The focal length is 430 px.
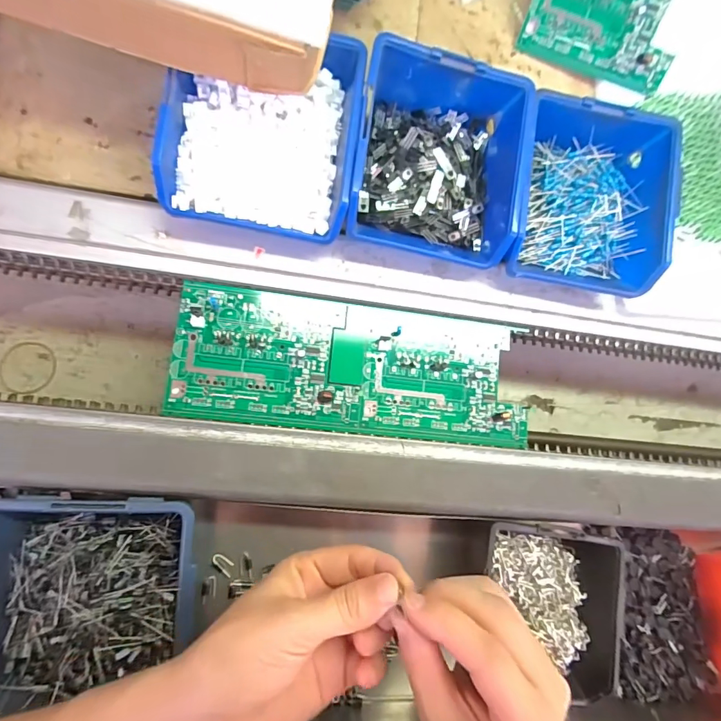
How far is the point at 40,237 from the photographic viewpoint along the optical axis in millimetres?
285

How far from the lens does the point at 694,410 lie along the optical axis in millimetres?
496

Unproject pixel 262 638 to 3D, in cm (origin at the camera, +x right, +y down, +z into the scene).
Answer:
(-4.3, 12.4, 19.3)

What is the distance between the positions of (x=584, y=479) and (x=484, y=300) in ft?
0.51

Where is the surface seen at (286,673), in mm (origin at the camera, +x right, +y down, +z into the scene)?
(-33, 137, 190)

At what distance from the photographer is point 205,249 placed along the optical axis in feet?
1.00

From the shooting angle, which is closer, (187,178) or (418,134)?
(187,178)

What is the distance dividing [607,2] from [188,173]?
37.0 centimetres

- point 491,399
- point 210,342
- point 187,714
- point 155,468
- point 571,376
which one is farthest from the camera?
point 571,376

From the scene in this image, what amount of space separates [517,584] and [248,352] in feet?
0.87

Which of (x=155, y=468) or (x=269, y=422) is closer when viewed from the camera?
(x=155, y=468)

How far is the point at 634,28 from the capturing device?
368 millimetres

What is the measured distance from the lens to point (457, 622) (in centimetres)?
18.9

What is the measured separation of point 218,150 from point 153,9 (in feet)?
0.24

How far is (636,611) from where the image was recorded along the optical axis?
1.228 ft

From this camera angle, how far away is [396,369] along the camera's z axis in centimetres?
32.9

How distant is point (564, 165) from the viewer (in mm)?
336

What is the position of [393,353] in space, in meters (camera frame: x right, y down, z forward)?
(0.025, -0.006, 0.329)

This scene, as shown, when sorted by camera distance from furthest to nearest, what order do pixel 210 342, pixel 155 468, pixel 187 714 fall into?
1. pixel 210 342
2. pixel 155 468
3. pixel 187 714

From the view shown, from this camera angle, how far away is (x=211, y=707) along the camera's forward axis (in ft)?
0.61

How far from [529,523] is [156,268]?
12.73 inches

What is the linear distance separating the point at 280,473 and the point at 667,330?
34.2 centimetres
